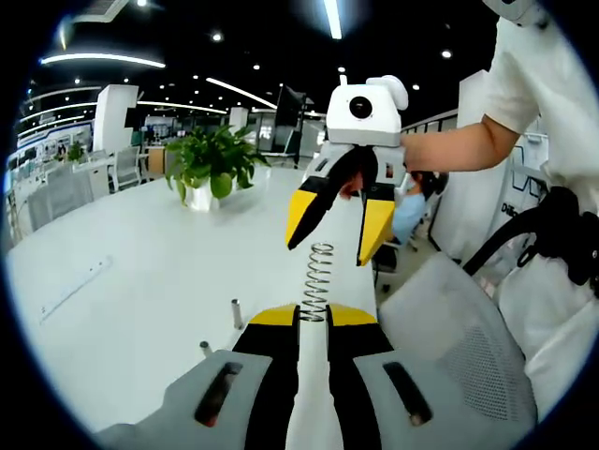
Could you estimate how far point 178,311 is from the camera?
0.25 meters

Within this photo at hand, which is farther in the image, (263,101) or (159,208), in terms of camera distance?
(263,101)

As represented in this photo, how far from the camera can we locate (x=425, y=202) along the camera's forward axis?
3.269 feet

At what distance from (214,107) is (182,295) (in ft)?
22.71

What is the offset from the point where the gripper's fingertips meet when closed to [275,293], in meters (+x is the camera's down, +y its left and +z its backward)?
(0.078, 0.064, -0.233)

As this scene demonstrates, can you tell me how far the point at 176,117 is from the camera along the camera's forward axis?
4.73 metres

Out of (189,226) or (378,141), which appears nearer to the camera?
(378,141)

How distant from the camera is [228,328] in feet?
0.83

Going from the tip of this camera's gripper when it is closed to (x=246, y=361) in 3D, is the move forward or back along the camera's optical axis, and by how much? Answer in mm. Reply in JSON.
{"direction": "back", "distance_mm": 61}

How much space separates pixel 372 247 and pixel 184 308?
12.35 inches

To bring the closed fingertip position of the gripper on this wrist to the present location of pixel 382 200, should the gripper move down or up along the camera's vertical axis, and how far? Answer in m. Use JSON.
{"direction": "up", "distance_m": 0.073}

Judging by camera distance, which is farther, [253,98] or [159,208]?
[253,98]

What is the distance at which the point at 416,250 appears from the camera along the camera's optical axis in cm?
251.6

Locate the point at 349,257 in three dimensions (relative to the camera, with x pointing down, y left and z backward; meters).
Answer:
(0.098, -0.111, -0.514)

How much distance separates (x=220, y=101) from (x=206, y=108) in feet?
1.86

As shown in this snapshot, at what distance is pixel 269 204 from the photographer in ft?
2.60

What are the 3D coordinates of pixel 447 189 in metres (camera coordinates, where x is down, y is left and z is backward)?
(-0.451, -2.076, -2.391)

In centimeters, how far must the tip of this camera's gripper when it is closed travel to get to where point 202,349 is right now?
15.8

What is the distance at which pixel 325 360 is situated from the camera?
23.2 centimetres

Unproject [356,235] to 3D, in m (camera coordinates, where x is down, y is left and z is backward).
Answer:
(0.051, -0.161, -0.647)

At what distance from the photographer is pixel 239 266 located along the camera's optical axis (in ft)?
1.32

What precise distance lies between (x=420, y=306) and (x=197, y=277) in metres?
0.41

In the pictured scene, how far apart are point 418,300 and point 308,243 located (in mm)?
340

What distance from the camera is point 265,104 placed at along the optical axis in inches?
218.53

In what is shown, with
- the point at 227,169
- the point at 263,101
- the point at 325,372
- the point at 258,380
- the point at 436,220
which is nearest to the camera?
the point at 258,380

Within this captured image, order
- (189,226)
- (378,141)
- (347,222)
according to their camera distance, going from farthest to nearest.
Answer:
(347,222) → (189,226) → (378,141)

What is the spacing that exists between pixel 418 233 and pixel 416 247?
617 mm
